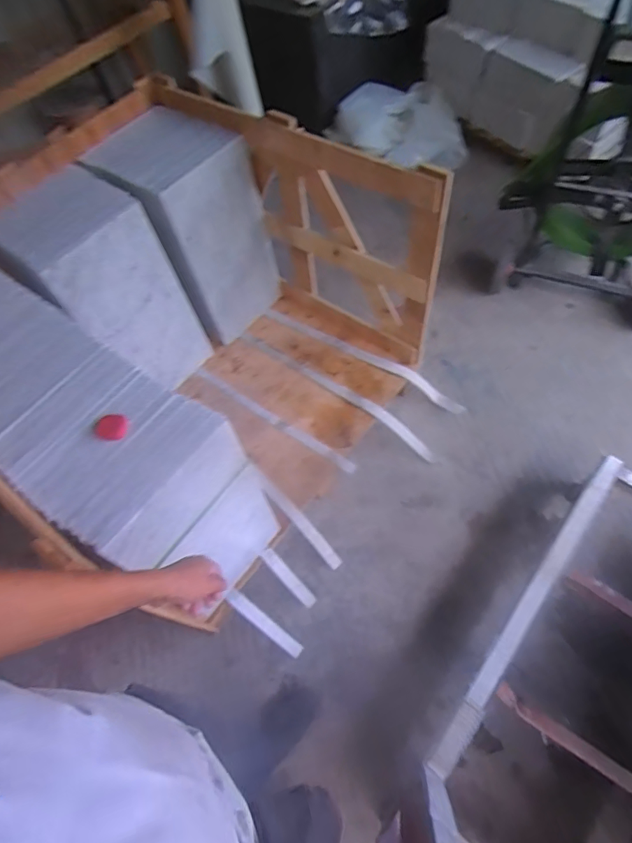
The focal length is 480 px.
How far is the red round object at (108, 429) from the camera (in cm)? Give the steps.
Opposite edges: (93, 428), (128, 427)
True span: about 6.7 cm
Span in the image = sqrt((128 - 93)^2 + (428 - 427)^2) = 35 px
Depth = focal length * true span / span in the image = 480 * 6.7 / 35 = 91.9 cm
